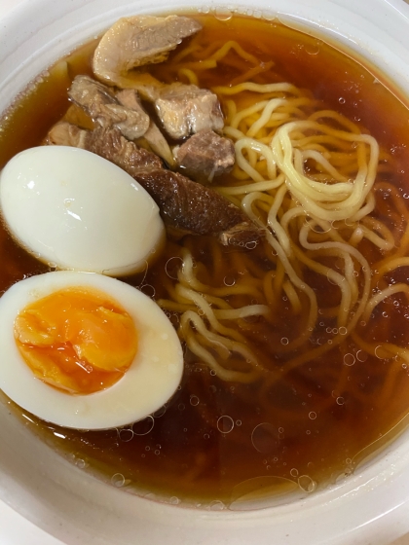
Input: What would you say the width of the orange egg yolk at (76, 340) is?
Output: Approx. 30 mm
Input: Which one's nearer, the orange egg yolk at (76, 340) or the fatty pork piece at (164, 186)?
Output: The orange egg yolk
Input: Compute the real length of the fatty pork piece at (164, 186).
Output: Approx. 75 mm
